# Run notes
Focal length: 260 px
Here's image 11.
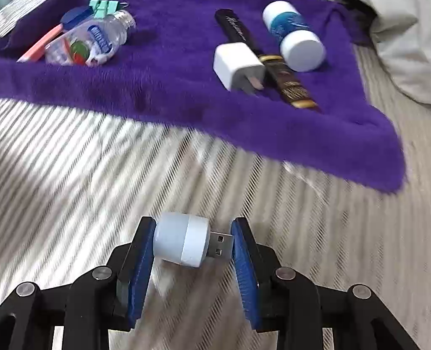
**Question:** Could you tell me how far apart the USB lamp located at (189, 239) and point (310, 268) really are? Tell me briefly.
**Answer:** It comes to 7 cm.

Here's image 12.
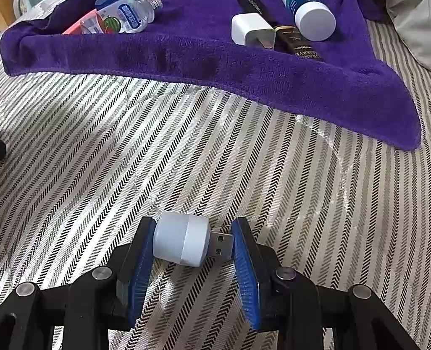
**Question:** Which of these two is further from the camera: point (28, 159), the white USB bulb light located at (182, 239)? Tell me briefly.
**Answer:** Looks like point (28, 159).

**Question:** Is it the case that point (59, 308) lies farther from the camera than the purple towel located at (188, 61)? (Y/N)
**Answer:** N

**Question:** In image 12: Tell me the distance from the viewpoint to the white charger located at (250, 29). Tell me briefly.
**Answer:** Around 17 cm.

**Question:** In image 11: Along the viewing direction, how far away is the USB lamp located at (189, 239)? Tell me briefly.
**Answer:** The USB lamp located at (189, 239) sits about 11 cm away.

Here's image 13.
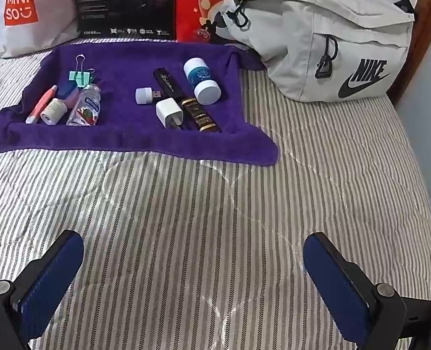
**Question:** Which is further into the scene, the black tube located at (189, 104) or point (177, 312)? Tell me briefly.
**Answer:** The black tube located at (189, 104) is farther.

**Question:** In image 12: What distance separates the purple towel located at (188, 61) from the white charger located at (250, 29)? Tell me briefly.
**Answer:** About 5 cm apart.

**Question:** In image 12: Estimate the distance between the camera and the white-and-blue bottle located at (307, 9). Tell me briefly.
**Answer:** I'd estimate 17 cm.

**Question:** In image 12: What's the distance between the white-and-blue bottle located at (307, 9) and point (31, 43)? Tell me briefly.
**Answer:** Around 26 cm, point to point.

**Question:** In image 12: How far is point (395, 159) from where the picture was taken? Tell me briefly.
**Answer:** Its depth is about 14 cm.

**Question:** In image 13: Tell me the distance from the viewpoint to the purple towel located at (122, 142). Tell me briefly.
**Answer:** Looks like 29 cm.

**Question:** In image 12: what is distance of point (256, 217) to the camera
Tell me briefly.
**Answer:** Somewhere near 13 cm.

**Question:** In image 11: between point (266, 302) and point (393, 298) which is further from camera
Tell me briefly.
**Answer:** The more distant is point (393, 298).

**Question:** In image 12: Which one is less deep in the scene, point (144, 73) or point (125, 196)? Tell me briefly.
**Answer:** Point (125, 196) is closest.

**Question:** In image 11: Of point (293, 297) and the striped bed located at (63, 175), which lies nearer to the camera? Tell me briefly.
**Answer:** Point (293, 297) is the nearer one.

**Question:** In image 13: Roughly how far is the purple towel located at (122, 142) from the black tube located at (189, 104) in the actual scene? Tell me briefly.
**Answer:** That's roughly 11 cm.

